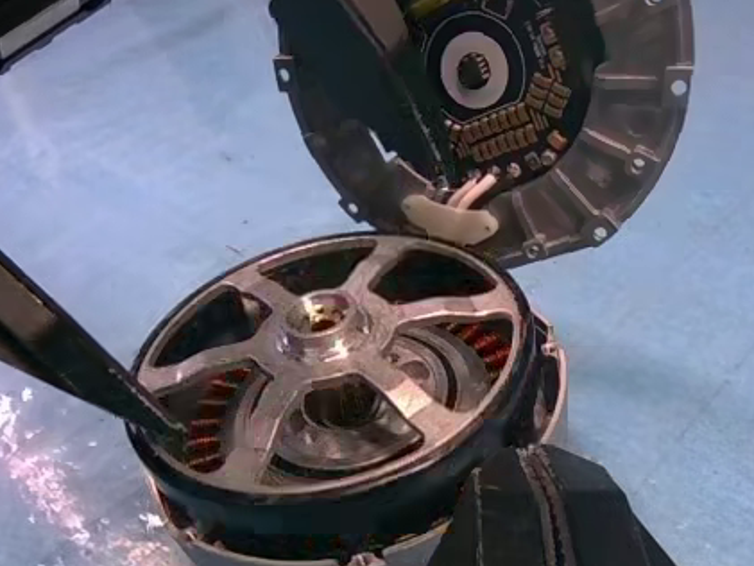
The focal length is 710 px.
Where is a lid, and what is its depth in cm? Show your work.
Location: (488, 108)
Opposite edges: (296, 113), (683, 113)
Apparent size = 683 - 296 = 387 px
True size ≈ 8.8 cm
Distance = focal length * true size / apparent size = 710 * 8.8 / 387 = 16.1 cm
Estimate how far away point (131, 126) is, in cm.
41.6
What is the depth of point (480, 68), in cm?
15.6
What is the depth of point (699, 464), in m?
0.190
